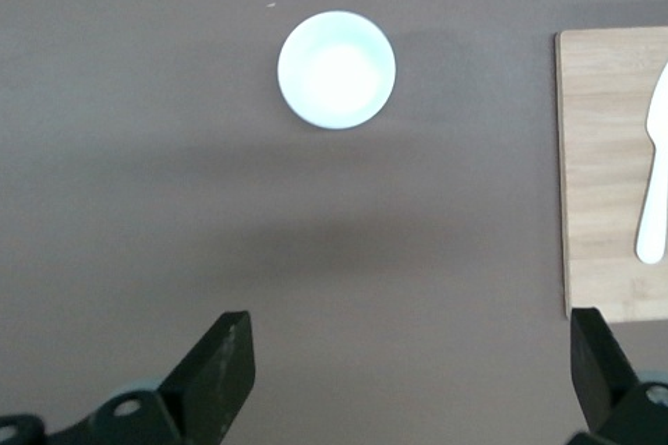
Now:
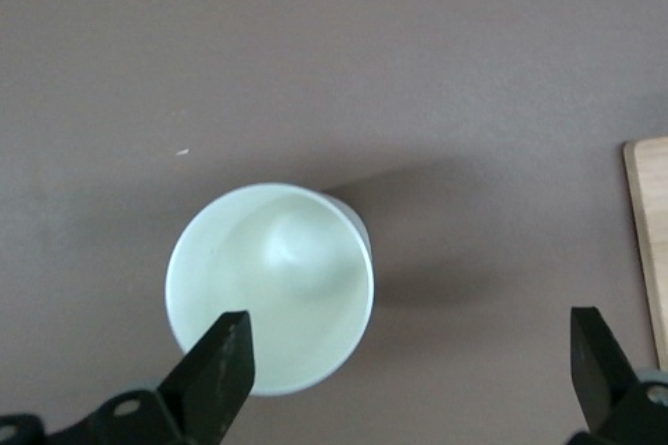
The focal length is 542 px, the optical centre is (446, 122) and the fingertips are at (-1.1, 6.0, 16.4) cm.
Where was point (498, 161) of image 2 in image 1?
[475, 34]
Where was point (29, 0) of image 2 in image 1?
out of view
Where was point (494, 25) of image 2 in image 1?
out of view
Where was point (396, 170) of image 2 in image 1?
[409, 33]
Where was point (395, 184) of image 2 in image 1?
[407, 42]
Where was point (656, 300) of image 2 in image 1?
[562, 130]
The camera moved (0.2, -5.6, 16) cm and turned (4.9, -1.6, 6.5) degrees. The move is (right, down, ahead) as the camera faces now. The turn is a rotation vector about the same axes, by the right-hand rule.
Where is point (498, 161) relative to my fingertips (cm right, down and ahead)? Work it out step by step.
In image 1: (475, 34)
Lens distortion: small
Without the rotation = (475, 34) rotated by (-4.9, 1.6, -6.5) degrees = (482, 77)
Disparity in y = 77 - 161 = -84 px
Pixels from centre = 77 - 122 = -45 px
Depth = (focal length * move down - pixels from centre * move ahead) / disparity = (542 * (-5.6) - (-45) * 16) / (-84) = (-3035.2 - (-720)) / (-84) = -2315.2 / (-84) = 27.6 cm
Right of the camera = (x - centre x) * depth / focal length = (498 - 446) * 27.6 / 542 = 2.6 cm
Down from the camera = (y - centre y) * depth / focal length = (161 - 122) * 27.6 / 542 = 2.0 cm
From the fingertips = (right, down, depth) - fingertips = (2.6, 2.0, 27.6) - (-1.1, 6.0, 16.4) = (3.7, -4.0, 11.2) cm
Would the fingertips close on that exact spot? no
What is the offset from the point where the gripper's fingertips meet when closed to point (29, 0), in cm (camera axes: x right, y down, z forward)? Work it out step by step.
In image 1: out of view, so can't triangulate
Depth by eye ~ 28.1 cm
Right of the camera ~ -21.9 cm
Down from the camera ~ -6.4 cm
From the fingertips = (right, down, depth) - fingertips = (-21.9, -6.4, 28.1) - (-1.1, 6.0, 16.4) = (-20.8, -12.4, 11.7) cm
Would the fingertips close on that exact spot? no
